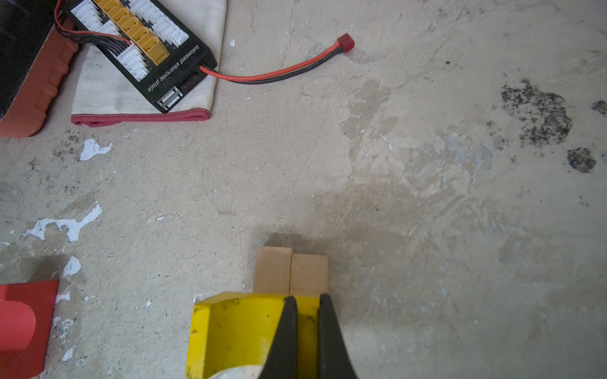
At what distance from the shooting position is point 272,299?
0.341ft

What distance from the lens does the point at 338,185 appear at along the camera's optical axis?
0.171m

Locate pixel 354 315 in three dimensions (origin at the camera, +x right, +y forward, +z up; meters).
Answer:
(0.035, 0.146, -0.081)

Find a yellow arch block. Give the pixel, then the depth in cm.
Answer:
(236, 335), 10.0 cm

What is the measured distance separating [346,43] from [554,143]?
7.16 inches

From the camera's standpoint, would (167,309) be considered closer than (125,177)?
Yes

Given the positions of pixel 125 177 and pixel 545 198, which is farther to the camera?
pixel 125 177

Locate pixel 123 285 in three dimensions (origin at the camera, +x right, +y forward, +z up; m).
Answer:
(-0.139, 0.165, -0.070)

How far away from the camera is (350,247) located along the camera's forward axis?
0.158m

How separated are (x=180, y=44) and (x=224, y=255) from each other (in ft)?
0.582

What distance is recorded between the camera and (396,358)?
0.453ft

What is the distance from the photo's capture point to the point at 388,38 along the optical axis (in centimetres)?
20.3

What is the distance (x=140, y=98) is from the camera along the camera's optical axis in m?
0.200

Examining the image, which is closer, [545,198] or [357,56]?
[545,198]

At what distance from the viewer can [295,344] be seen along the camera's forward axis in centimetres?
6.8

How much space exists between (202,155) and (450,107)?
0.216 meters

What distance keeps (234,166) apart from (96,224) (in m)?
0.125

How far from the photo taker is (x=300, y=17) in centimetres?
22.0
